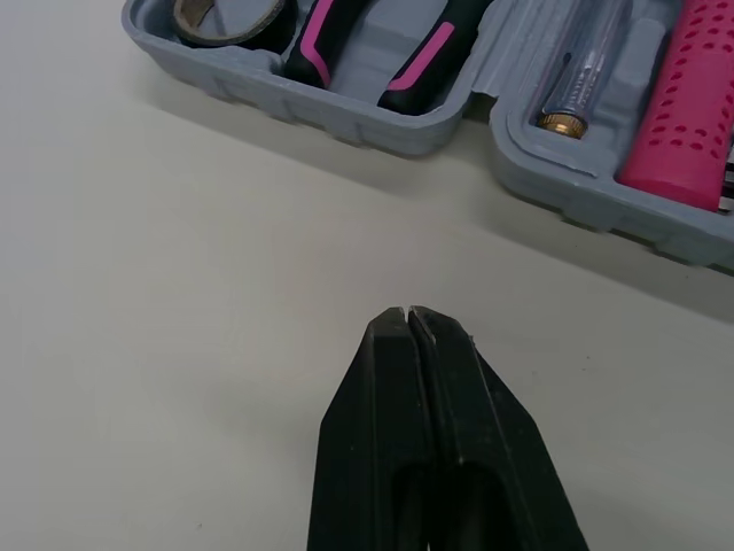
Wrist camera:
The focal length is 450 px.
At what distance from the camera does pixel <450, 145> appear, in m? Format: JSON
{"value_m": 0.139}
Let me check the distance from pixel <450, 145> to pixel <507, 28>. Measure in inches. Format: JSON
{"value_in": 1.4}
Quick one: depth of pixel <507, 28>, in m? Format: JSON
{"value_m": 0.129}
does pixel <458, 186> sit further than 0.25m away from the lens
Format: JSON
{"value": false}
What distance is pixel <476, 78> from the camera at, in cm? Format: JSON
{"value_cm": 12.4}
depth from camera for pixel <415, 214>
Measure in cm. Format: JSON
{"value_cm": 13.5}
